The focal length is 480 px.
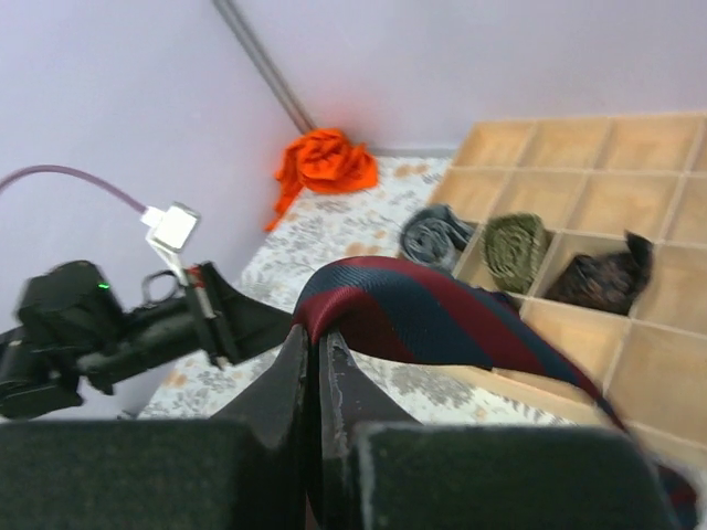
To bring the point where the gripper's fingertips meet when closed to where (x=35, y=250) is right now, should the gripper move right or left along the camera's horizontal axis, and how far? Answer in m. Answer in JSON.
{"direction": "left", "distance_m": 0.506}

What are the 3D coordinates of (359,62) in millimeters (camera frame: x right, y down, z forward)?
(10, -372, 881)

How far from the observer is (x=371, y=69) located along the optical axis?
87.9 centimetres

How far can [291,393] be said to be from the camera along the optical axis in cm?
8.5

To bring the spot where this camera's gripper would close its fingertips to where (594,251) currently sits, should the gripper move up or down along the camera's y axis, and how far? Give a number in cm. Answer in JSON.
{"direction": "up", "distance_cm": 3.7}

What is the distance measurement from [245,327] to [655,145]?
62.7 cm

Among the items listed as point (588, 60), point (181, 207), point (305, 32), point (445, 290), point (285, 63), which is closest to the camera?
point (445, 290)

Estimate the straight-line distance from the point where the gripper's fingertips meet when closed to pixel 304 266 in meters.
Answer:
0.77

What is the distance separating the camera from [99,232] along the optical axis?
813 millimetres

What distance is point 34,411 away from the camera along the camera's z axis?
39.9 centimetres

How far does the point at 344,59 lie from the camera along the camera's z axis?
89.3 centimetres

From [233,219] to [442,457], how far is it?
1.03 meters

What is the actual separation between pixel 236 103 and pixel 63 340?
72.1cm

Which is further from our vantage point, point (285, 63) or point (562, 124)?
point (285, 63)

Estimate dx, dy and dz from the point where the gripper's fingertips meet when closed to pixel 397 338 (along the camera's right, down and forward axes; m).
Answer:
(0.025, 0.004, 0.006)

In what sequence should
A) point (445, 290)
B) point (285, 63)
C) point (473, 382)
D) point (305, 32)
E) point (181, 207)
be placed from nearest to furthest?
point (445, 290)
point (181, 207)
point (473, 382)
point (305, 32)
point (285, 63)

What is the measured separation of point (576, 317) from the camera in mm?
575

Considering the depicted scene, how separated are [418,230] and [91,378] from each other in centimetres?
48.3

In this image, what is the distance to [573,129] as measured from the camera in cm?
76.5

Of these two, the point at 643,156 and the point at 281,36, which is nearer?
the point at 643,156

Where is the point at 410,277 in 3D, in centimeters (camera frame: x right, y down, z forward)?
(1.8, 0.4, 15.4)

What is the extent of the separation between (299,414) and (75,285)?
0.36m

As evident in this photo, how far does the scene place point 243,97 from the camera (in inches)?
38.79

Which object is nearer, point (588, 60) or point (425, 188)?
point (588, 60)

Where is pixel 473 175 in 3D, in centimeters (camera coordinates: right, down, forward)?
(19.8, -15.0, 81.2)

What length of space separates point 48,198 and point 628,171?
0.86 m

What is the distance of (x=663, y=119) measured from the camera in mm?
687
